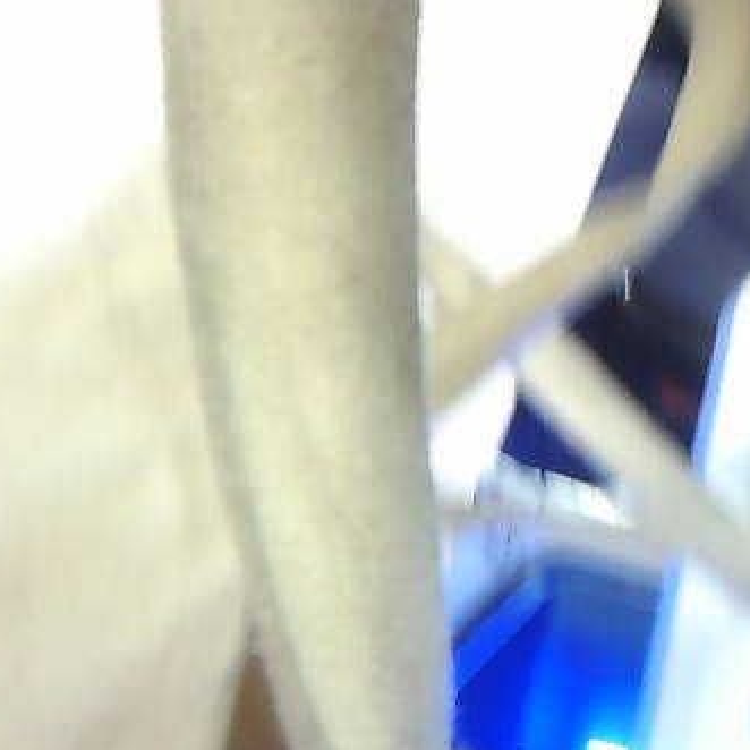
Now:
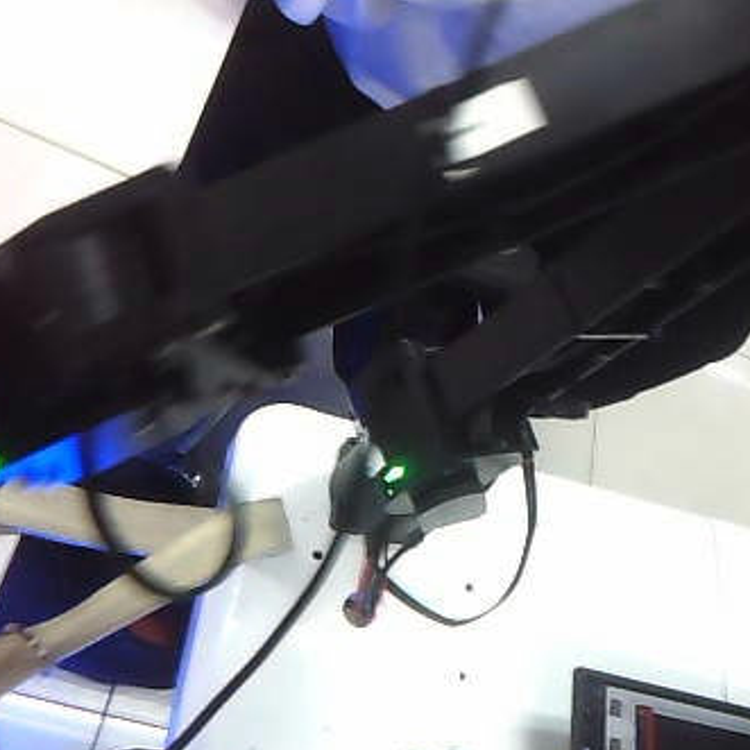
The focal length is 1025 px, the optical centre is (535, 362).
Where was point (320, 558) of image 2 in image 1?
out of view
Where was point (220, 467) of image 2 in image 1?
[714, 352]
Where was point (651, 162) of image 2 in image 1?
moved
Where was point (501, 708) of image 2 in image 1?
out of view
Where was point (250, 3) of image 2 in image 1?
out of view
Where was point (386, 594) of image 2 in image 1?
out of view
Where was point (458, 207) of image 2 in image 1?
moved
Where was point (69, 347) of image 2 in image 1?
moved
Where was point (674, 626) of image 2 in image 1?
out of view
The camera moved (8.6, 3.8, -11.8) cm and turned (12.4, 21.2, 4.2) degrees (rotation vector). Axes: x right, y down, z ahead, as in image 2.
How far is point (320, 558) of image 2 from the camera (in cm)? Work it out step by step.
In image 1: out of view, so can't triangulate
Estimated depth ≈ 55.9 cm
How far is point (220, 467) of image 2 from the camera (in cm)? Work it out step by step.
In image 1: (714, 352)
Lens distortion: small
Without the rotation = (714, 352) rotated by (-12.4, -21.2, -4.2) degrees = (336, 581)
Parallax in x = 336 - 220 = 116 px
Pixels from centre = 336 - 535 = -199 px
Depth = (focal length * move right - pixels from centre * move ahead) / parallax = (1025 * 8.6 - (-199) * (-11.8)) / 116 = (8815 - 2348.2) / 116 = 6466.8 / 116 = 55.7 cm
